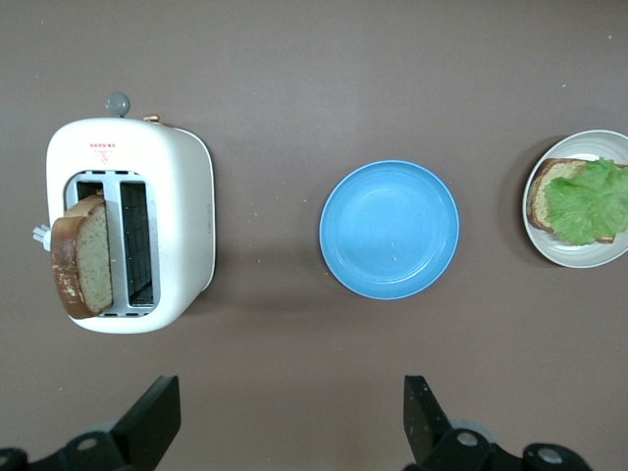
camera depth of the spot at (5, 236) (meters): 0.530
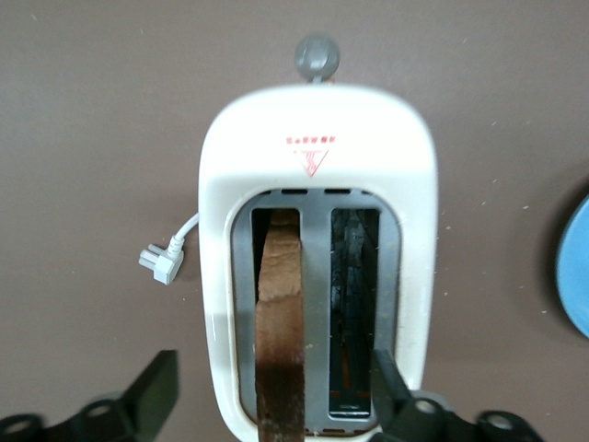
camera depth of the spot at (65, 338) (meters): 0.399
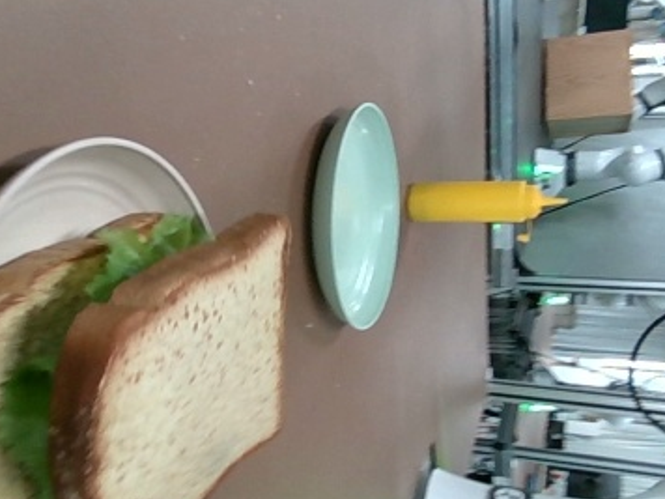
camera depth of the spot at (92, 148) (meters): 0.291
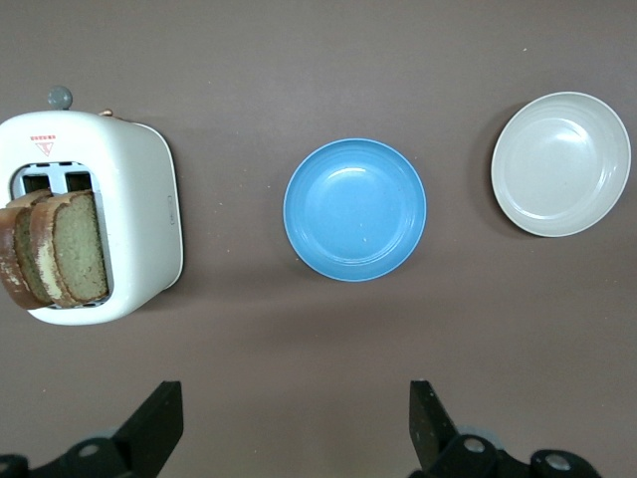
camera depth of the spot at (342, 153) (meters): 0.530
